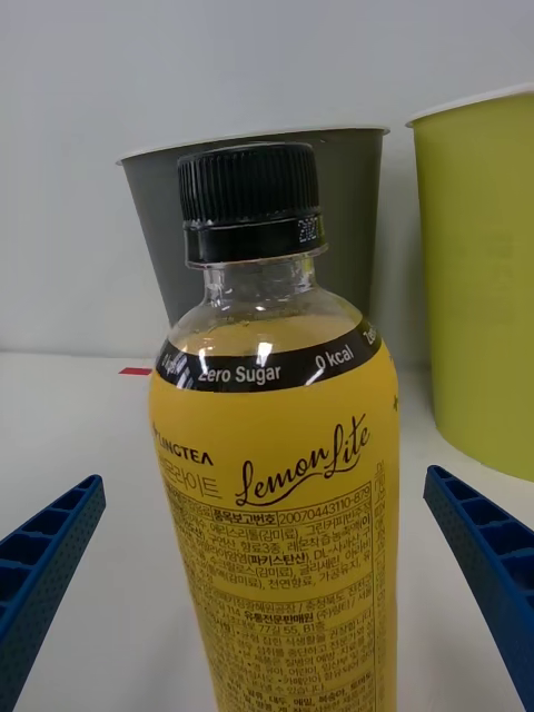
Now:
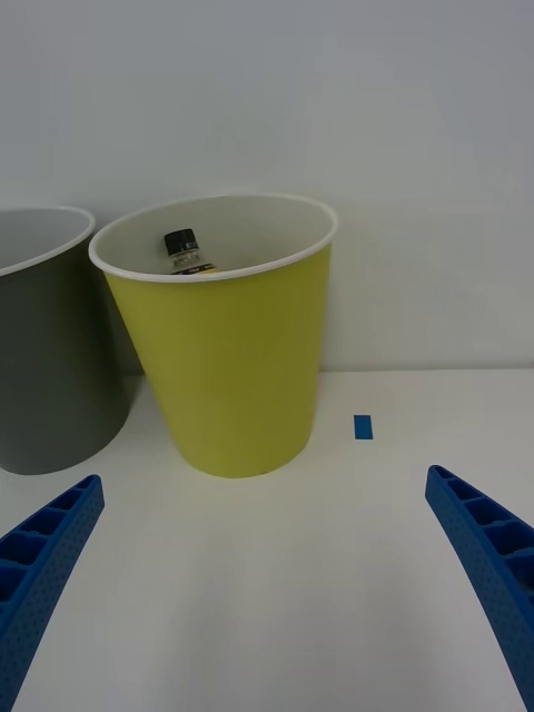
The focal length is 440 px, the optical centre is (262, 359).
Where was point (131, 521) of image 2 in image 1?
[414, 520]
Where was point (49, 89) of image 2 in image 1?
[346, 2]
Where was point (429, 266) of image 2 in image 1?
out of view
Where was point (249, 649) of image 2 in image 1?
out of view
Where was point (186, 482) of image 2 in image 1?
[483, 482]
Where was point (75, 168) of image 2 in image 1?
[351, 97]
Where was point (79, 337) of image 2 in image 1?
[358, 260]
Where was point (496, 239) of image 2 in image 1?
out of view
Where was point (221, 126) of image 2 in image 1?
out of view
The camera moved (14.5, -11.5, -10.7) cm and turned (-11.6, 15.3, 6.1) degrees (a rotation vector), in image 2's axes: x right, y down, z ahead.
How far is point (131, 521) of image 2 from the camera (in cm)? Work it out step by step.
Match in image 1: (414, 520)
Lens distortion: small
Without the rotation = (414, 520) rotated by (11.6, -15.3, -6.1) degrees = (297, 409)
Disparity in x = 297 - 131 = 166 px
Pixels from centre = 297 - 262 = 35 px
Depth = (focal length × move right - pixels from centre × move ahead) / disparity = (440 × 14.5 - 35 × (-10.7)) / 166 = (6380 - (-374.5)) / 166 = 6754.5 / 166 = 40.7 cm
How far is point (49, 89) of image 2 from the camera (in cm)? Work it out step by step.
Match in image 1: (346, 2)
Lens distortion: too large to triangulate
Estimated depth ≈ 40.4 cm
